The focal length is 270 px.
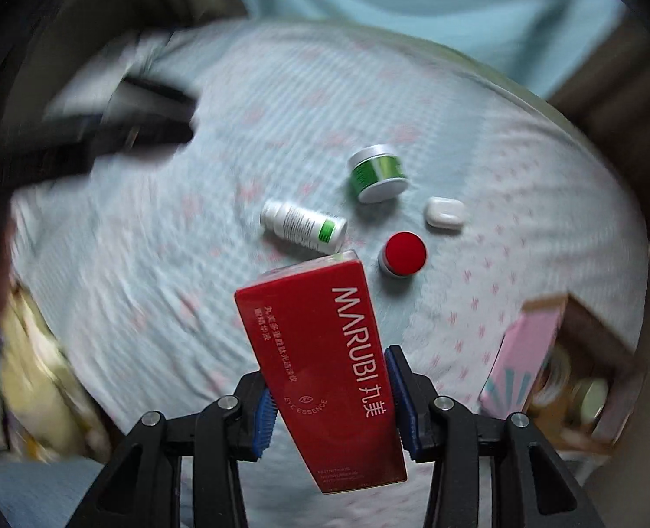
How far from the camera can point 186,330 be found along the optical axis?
1.194ft

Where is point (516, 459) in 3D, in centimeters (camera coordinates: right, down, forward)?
(5.0, 5.0, 4.1)

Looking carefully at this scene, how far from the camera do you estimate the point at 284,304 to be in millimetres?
80

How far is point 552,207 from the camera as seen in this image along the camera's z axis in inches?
13.74

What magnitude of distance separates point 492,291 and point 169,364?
51.3 cm

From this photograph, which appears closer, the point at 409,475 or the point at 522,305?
the point at 409,475

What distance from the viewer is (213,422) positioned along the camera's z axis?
0.063 m

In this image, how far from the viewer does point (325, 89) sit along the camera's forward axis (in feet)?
1.449

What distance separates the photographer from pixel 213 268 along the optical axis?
0.383 m

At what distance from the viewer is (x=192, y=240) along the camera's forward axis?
1.302ft

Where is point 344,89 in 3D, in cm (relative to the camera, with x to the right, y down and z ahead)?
(3.4, -33.9, 43.7)

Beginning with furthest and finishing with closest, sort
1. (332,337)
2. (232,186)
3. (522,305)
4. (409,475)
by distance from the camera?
(232,186) → (522,305) → (409,475) → (332,337)

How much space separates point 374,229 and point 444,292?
132 millimetres

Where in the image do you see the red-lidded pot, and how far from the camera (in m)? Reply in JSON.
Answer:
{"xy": [403, 254], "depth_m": 0.323}

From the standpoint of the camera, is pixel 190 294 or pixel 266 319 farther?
pixel 190 294

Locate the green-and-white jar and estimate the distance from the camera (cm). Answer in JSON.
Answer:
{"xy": [379, 174], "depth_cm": 32.7}

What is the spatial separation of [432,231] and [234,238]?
295 millimetres

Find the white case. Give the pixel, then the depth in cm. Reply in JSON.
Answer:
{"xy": [445, 213], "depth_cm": 36.0}

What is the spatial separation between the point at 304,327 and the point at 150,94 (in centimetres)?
10.2

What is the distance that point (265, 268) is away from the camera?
37.5cm
